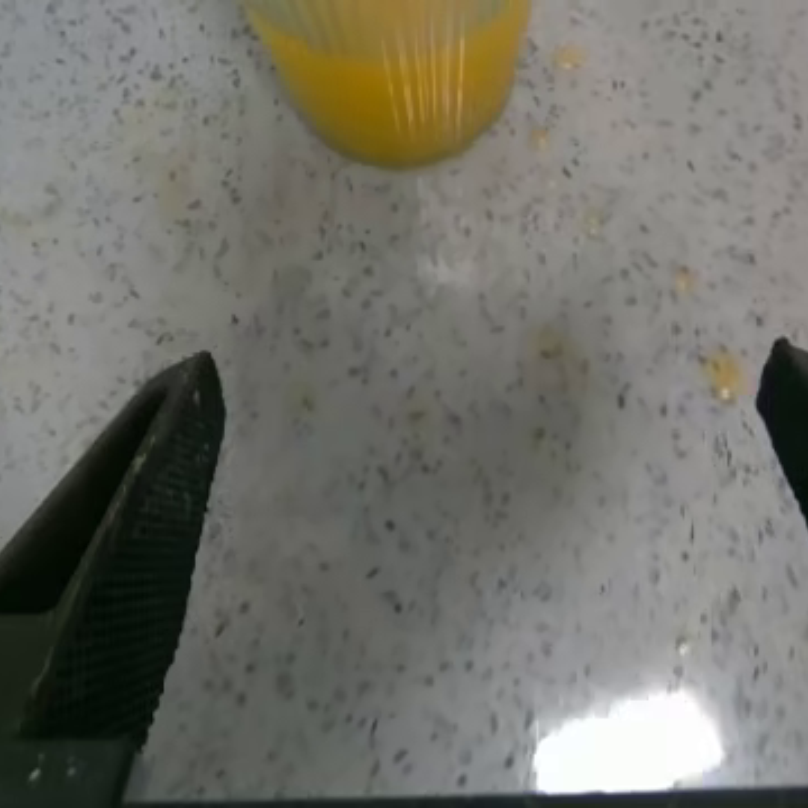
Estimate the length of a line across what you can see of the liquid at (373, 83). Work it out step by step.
Physical span ~ 6.2 cm
Edge pixels: (283, 83), (512, 83)
Span in the image = 512 - 283 = 229 px
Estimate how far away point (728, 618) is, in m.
0.200
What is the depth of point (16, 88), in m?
0.231
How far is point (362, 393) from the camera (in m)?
0.213
